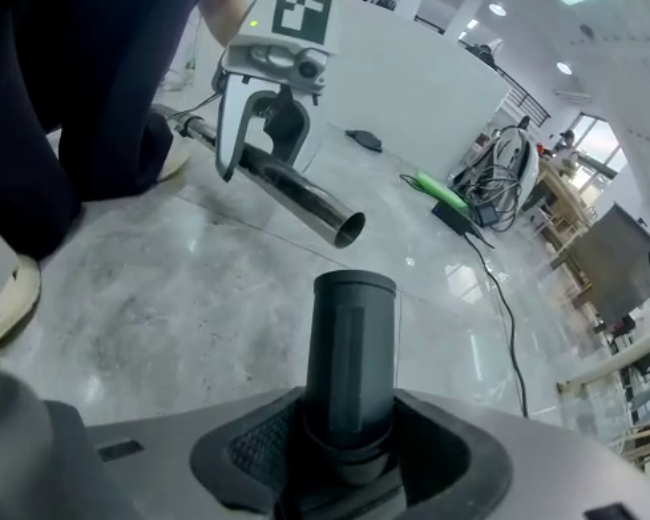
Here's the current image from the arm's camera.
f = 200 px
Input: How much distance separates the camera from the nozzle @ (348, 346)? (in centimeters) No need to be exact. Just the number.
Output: 9
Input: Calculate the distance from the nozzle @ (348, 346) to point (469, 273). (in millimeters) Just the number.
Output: 441
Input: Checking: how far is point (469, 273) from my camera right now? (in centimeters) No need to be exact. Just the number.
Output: 39
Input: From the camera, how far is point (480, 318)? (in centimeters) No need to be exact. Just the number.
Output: 30
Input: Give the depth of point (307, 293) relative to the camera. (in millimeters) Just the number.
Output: 227
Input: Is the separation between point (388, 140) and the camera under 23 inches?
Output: No
